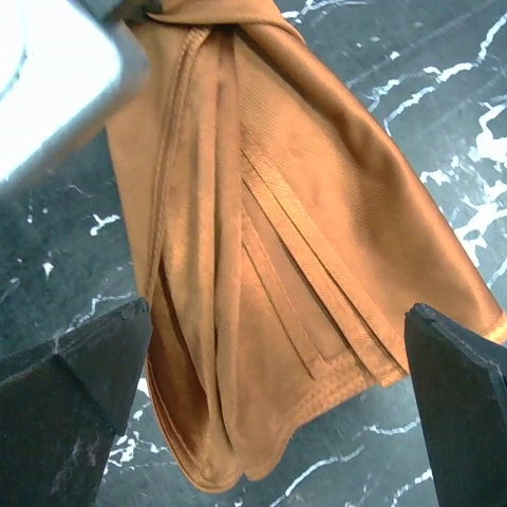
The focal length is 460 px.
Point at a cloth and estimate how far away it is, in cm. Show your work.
Pixel: (295, 243)
Edge pixels: (135, 26), (347, 398)
Size in pixels = √((347 − 135)² + (398 − 26)²) = 428 px
Actual size ≈ 20.2 cm
Depth = focal length × actual size / size in pixels = 460 × 20.2 / 428 = 21.7 cm
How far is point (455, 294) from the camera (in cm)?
20.6
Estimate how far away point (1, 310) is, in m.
0.22
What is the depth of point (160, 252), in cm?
20.8
